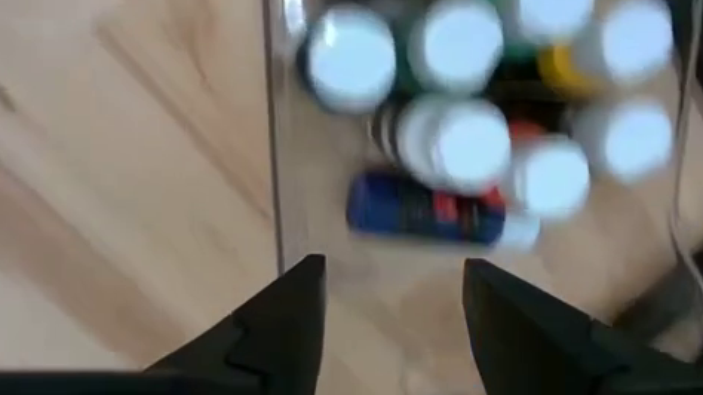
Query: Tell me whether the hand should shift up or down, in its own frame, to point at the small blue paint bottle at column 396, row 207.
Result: Down
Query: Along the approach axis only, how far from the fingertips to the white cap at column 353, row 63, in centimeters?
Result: 5.7 cm
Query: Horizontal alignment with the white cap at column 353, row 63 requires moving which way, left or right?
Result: Left
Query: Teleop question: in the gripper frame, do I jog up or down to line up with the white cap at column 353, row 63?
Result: Up
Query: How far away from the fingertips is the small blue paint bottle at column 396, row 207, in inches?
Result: 5.2 in
